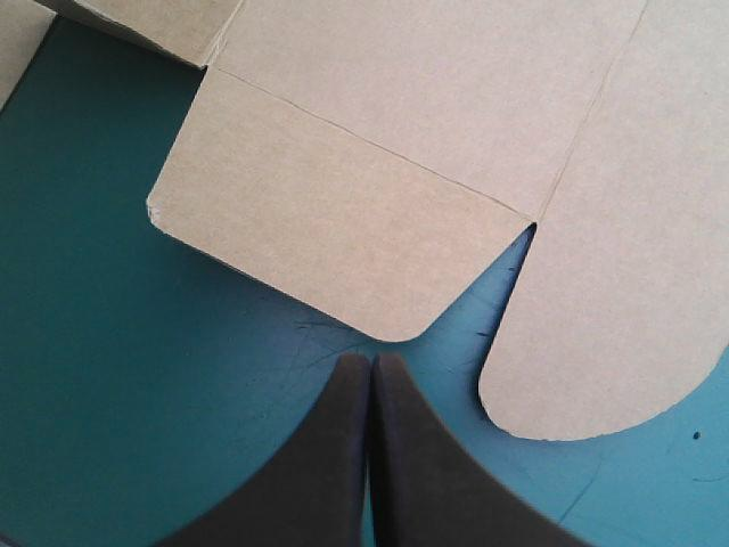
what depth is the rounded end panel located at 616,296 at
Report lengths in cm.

26.7cm.

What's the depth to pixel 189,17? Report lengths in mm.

282mm.

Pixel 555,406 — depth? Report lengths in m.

0.261m.

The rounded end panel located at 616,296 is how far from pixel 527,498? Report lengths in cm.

10.1cm.

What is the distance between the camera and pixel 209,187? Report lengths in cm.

26.5cm.

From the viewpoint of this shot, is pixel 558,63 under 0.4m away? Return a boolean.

True

